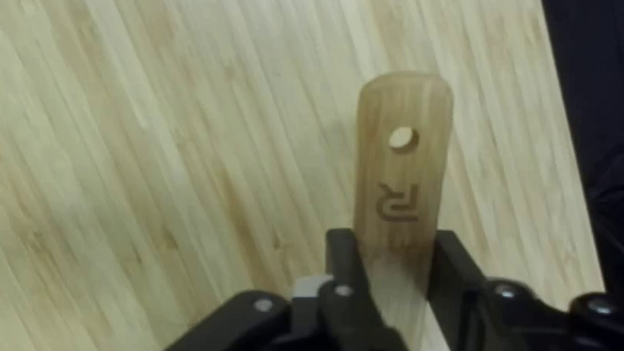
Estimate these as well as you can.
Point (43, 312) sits 22.1cm from the camera.
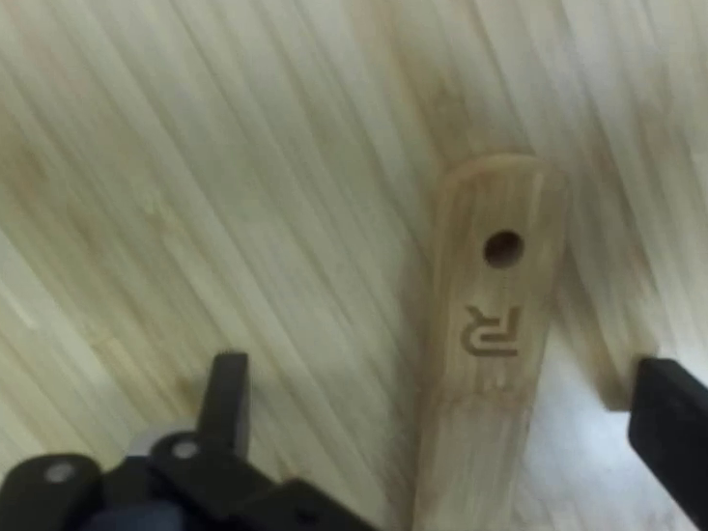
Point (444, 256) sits 14.0cm from the camera.
